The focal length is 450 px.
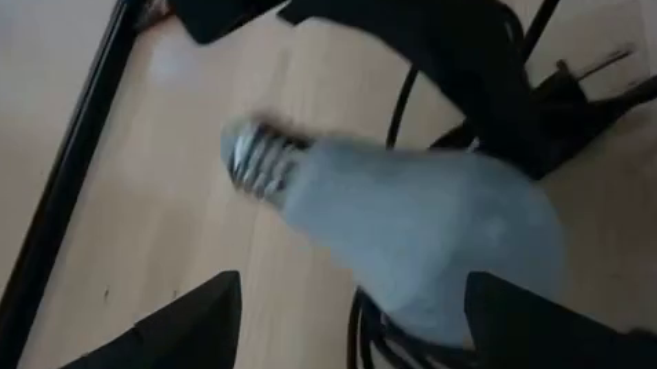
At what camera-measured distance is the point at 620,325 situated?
144mm

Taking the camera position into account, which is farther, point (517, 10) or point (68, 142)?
point (68, 142)

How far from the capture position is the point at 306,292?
0.714 feet

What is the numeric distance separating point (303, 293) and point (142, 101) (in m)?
0.247

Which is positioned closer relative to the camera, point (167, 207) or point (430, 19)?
point (430, 19)

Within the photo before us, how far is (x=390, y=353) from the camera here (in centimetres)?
16.7

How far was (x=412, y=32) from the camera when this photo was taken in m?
0.119

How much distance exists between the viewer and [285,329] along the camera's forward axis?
0.700 feet

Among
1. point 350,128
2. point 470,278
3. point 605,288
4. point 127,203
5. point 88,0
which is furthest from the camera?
point 88,0

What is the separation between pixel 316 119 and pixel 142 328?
18.6 centimetres

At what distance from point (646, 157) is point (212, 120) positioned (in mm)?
241

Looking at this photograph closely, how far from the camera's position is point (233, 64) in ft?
1.035

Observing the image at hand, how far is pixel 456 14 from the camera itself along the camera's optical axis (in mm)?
120

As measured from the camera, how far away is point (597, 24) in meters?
0.180

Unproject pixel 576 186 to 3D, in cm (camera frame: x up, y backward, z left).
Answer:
(-0.1, -16.9, -9.2)

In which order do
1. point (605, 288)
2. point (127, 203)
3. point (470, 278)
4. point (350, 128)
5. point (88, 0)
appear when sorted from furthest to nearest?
point (88, 0) → point (127, 203) → point (350, 128) → point (605, 288) → point (470, 278)

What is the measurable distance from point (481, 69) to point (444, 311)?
0.069 m

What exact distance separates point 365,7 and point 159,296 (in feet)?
0.741

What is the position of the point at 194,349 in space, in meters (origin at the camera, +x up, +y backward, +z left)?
(-0.028, -0.072, 0.022)

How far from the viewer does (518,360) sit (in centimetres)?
8.3

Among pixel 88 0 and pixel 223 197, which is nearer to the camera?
pixel 223 197

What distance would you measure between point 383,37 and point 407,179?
0.040 m

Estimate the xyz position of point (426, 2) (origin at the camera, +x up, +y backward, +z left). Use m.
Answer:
(0.046, -0.115, -0.024)
